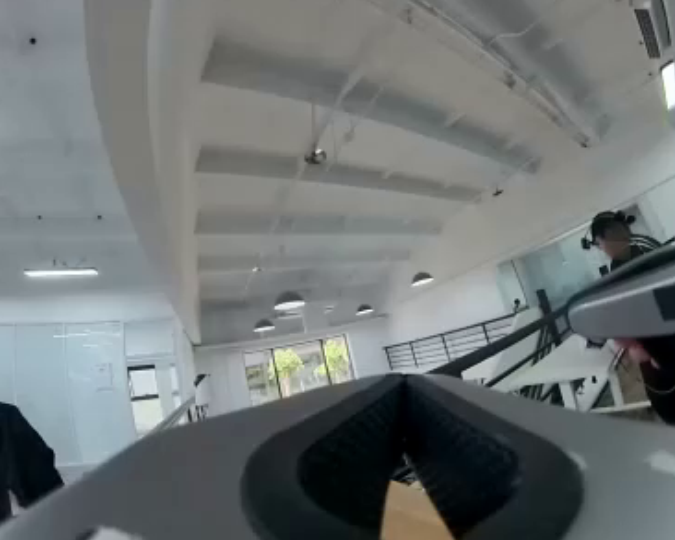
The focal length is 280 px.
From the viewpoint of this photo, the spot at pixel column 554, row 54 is 1.77 meters away.
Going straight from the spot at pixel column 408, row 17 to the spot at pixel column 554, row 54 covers 1.76 meters.
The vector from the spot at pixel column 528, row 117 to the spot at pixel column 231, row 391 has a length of 7.70 meters.
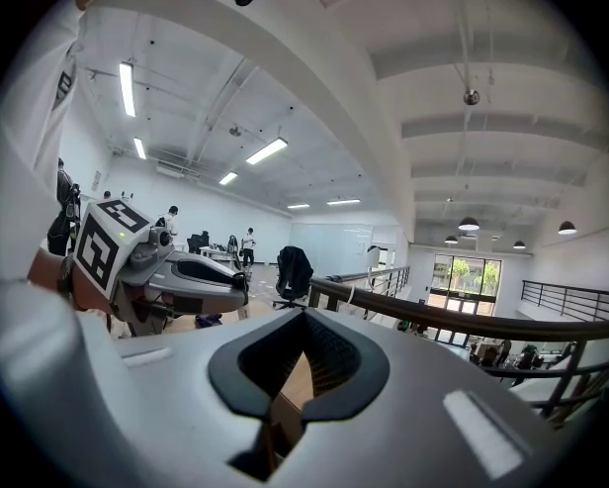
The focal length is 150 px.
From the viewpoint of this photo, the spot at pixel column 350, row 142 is 1.08 meters away.
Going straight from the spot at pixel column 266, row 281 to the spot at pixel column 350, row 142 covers 3.89 meters.
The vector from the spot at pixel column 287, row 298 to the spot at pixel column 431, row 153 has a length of 4.18 meters.
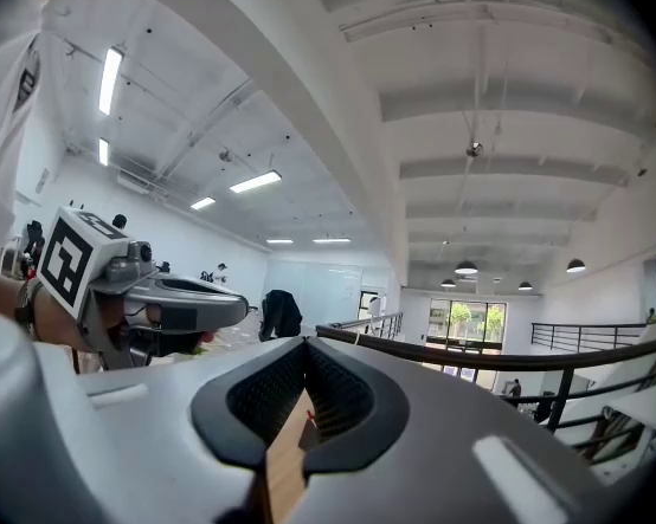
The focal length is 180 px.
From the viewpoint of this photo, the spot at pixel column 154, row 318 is 0.10 meters away.
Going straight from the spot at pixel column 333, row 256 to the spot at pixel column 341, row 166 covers 4.51 meters.
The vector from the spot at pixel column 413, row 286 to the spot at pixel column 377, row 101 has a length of 5.79 meters.
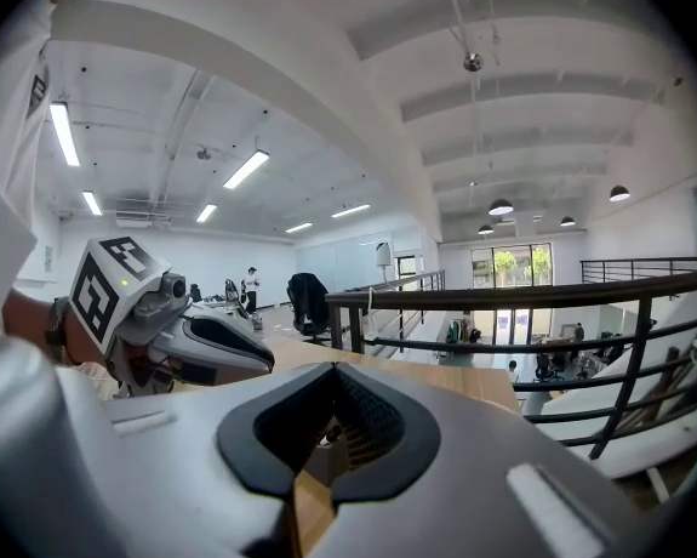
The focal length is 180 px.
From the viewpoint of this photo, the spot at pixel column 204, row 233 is 4.51 meters away.
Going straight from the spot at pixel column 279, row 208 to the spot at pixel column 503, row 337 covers 8.69 meters.
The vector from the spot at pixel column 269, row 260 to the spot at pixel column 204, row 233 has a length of 2.25 meters.
